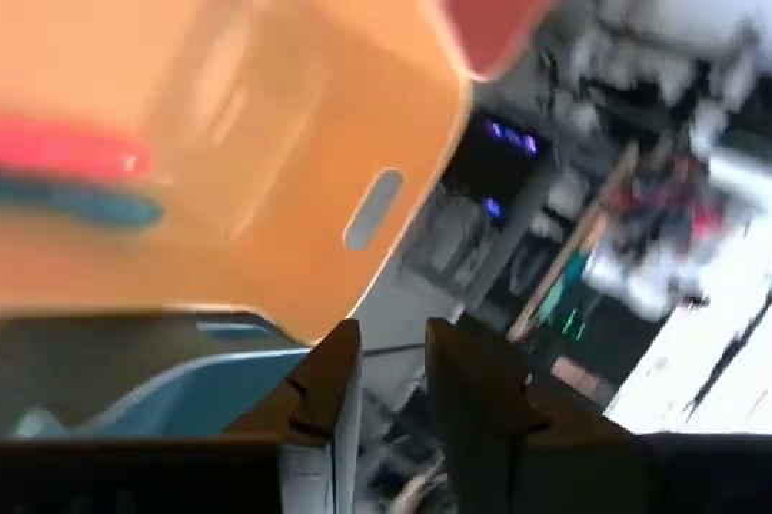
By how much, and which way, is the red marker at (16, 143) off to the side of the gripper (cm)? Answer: 11.6 centimetres to the left
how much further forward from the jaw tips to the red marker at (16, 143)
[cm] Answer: 5.2 centimetres
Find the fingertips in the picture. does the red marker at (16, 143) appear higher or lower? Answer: higher
